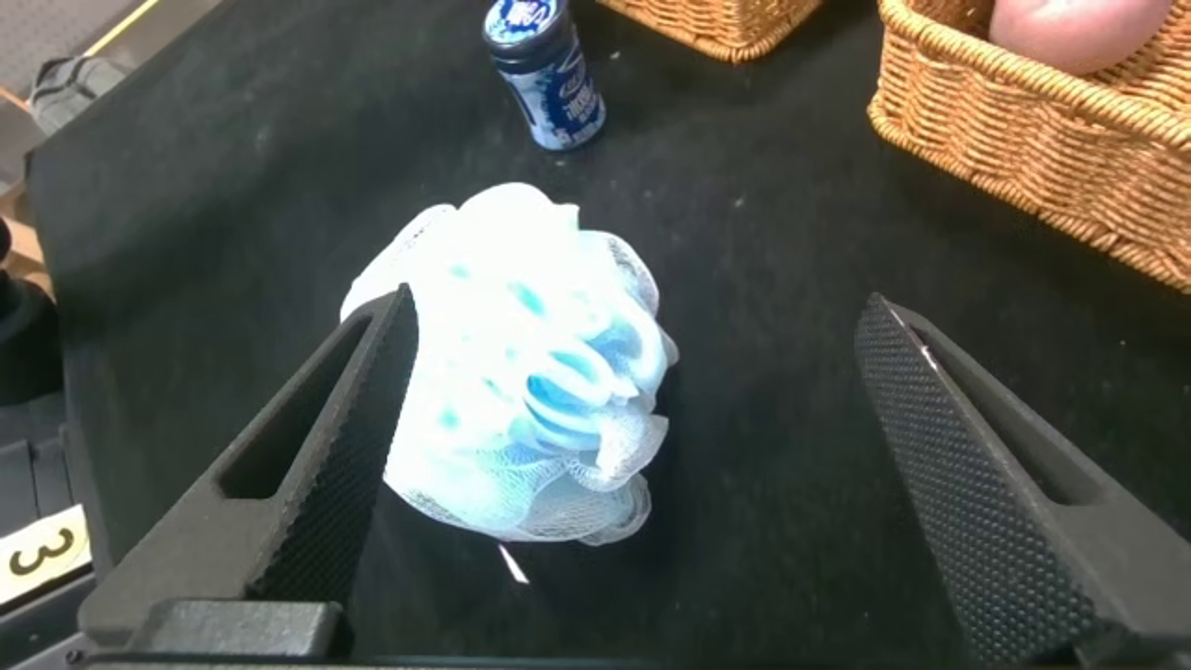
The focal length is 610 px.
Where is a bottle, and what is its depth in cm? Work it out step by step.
Pixel: (531, 38)
Endpoints: (509, 84), (582, 57)
Apparent size = √((582 - 509)² + (84 - 57)²) = 78 px
Actual size ≈ 4.3 cm
Distance = focal length × actual size / apparent size = 610 × 4.3 / 78 = 33.6 cm
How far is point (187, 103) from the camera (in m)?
0.57
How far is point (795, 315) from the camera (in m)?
0.28
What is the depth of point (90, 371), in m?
0.43
